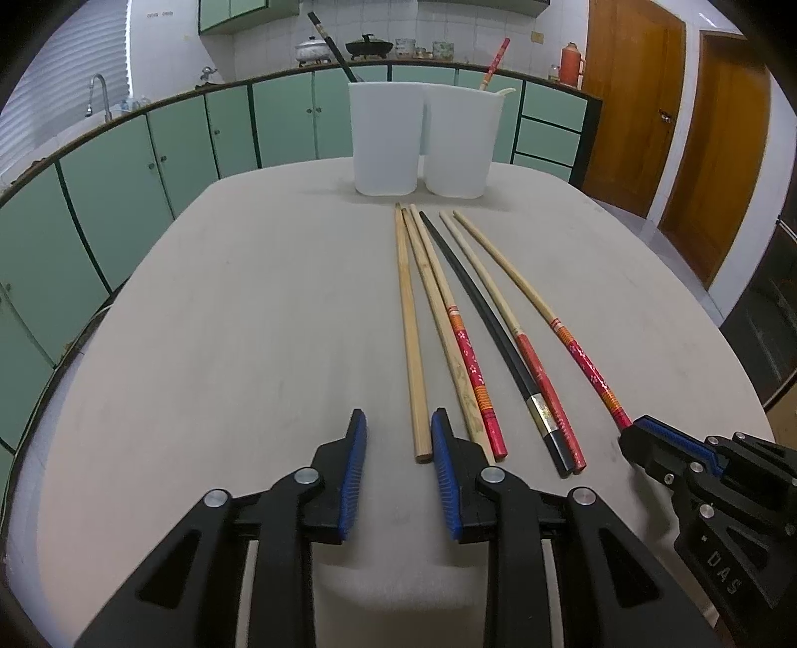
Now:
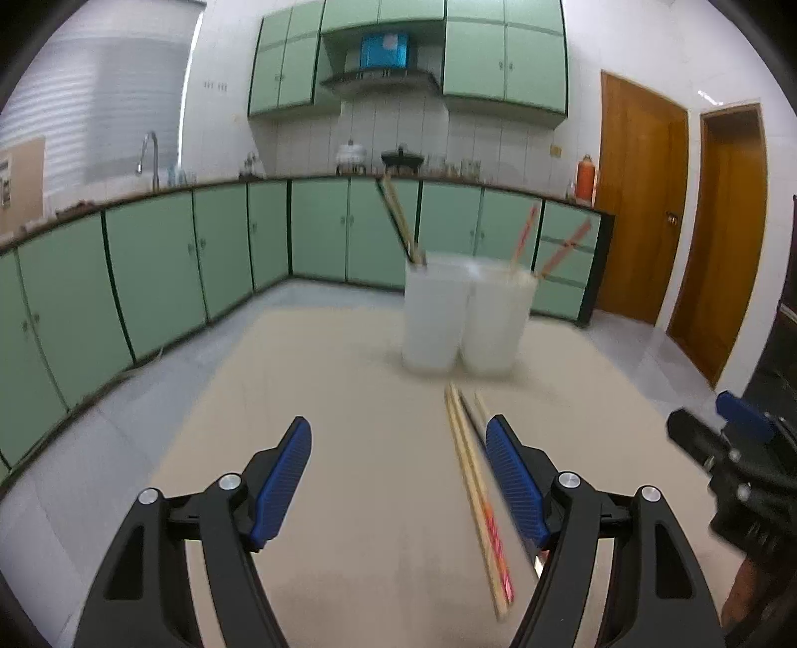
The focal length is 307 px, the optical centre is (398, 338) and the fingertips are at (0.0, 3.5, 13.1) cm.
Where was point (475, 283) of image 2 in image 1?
[427, 91]
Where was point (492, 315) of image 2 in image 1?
[452, 127]
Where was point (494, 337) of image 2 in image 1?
[459, 156]
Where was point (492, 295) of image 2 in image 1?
[450, 105]
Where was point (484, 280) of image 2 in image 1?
[438, 88]
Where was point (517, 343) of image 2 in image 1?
[487, 167]
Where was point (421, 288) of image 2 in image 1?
[366, 98]
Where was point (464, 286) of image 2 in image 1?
[418, 93]
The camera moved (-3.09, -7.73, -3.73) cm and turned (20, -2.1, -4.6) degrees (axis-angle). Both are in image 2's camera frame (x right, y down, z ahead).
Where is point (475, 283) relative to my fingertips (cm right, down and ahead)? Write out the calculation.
In image 1: (427, 91)
Lens distortion: too large to triangulate
Depth ~ 30.7 cm
Right of the camera ~ 8.0 cm
Down from the camera ~ -5.8 cm
From the fingertips = (right, down, depth) - fingertips = (8.0, -5.8, 30.7) - (0.0, 3.5, 13.1) = (8.0, -9.3, 17.6) cm
Between the fingers? no
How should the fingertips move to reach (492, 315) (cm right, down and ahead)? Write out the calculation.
In image 1: (452, 127)
Lens distortion: too large to triangulate
Depth ~ 32.8 cm
Right of the camera ~ 10.5 cm
Down from the camera ~ -2.6 cm
From the fingertips = (right, down, depth) - fingertips = (10.5, -2.6, 32.8) - (0.0, 3.5, 13.1) = (10.5, -6.1, 19.7) cm
Between the fingers? no
